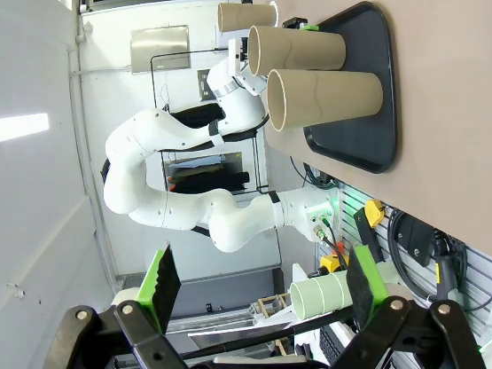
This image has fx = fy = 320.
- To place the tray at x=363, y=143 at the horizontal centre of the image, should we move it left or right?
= left
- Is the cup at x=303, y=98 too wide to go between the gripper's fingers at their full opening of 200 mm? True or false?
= False
